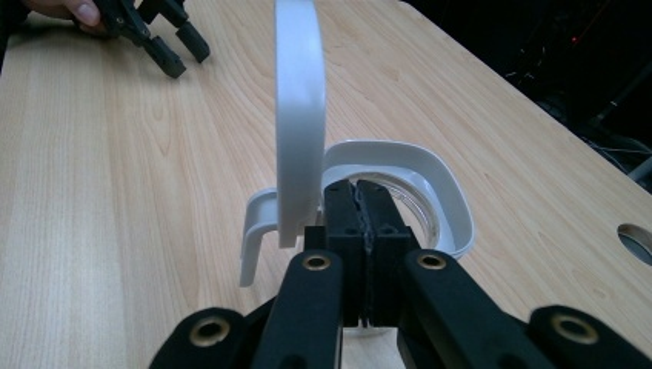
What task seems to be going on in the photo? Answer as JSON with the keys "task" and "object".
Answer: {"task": "handling an object with a gripper", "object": "white plastic item with a clear round part"}
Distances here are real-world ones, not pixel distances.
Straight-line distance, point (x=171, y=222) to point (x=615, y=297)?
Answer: 35.6 cm
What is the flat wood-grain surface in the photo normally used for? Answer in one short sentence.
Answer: It is a tabletop, used for putting things on and working at.
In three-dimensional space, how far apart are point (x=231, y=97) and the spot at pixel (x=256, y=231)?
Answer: 24.3 cm
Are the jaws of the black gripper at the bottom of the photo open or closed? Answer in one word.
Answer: Closed
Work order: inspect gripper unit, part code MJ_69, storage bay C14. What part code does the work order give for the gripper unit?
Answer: MJ_69
